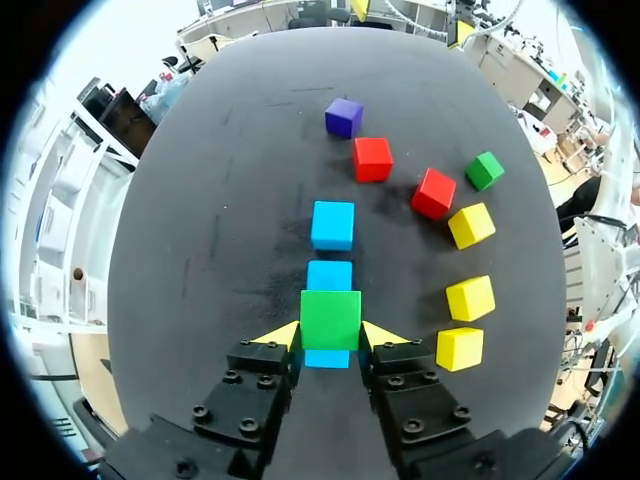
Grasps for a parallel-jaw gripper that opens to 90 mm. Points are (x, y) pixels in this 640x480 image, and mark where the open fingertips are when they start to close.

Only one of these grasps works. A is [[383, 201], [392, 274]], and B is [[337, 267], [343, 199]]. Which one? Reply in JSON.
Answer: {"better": "B", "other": "misses"}

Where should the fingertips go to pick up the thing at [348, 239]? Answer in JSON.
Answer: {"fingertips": [[302, 230], [365, 232]]}

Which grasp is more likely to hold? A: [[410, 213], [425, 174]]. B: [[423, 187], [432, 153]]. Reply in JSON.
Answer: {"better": "A", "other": "finger_hits_object"}

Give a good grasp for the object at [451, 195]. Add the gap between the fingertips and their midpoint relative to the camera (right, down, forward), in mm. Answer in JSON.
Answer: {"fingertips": [[393, 200], [459, 196]], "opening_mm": 74, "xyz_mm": [94, -44, 180]}

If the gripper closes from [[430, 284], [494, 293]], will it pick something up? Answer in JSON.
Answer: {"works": true}

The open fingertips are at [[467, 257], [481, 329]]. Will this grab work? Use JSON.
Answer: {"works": true}

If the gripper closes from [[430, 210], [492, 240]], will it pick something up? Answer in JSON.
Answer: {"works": false, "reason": "blocked"}

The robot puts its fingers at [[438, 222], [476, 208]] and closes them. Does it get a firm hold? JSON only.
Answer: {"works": false, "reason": "blocked"}

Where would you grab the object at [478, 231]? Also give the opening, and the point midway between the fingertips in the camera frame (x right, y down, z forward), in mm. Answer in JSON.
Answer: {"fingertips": [[460, 204], [472, 256]], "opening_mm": 52, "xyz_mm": [132, -15, 170]}

